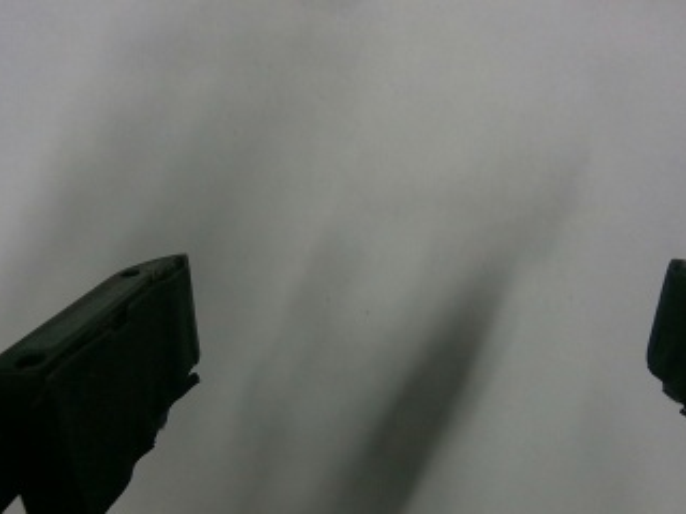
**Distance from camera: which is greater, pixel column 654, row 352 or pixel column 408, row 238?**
pixel column 408, row 238

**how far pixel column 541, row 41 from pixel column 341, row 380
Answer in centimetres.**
11.7

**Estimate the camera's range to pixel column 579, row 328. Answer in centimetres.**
13.5

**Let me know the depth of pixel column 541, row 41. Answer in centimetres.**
13.5

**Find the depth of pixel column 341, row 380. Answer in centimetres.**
13.5

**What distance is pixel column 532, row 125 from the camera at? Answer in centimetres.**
13.5

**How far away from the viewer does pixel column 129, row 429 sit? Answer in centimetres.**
7.2

